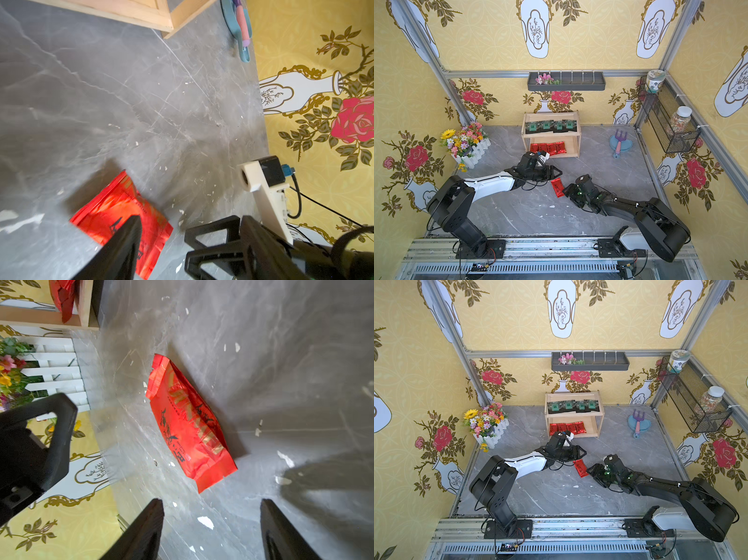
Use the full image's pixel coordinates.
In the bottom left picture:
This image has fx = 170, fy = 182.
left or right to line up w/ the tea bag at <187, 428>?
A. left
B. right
A
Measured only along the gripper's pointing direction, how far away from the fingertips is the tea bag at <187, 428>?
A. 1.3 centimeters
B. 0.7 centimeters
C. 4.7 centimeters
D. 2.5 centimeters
C
